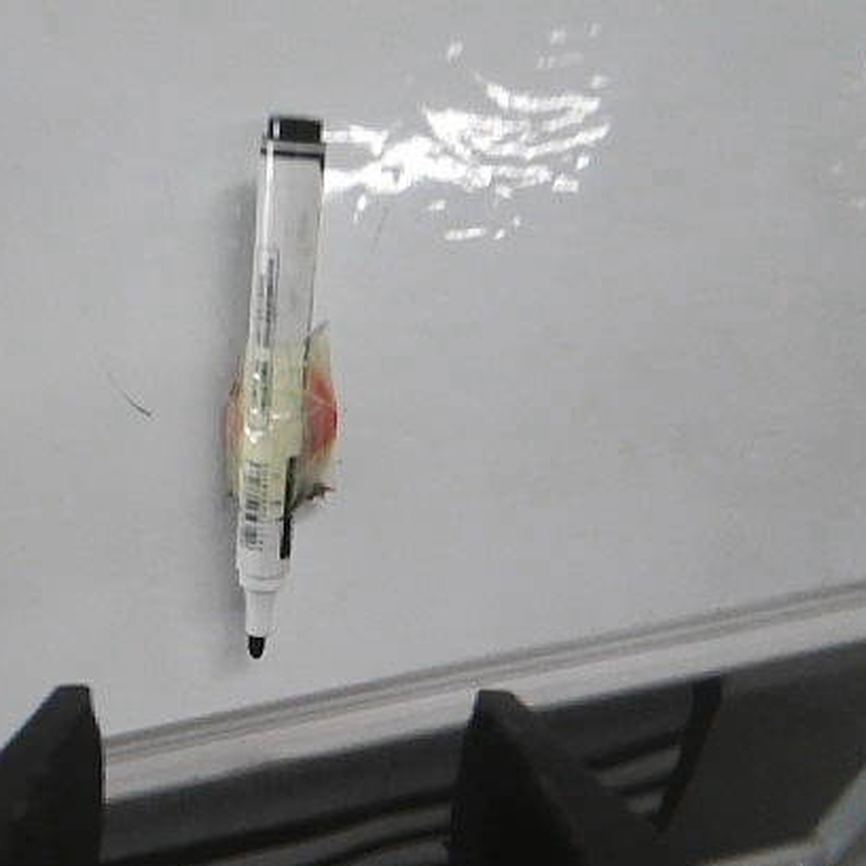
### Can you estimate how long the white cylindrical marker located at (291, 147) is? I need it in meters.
0.144 m

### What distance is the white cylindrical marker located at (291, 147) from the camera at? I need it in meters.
0.238 m

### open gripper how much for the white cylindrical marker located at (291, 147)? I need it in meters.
0.015 m

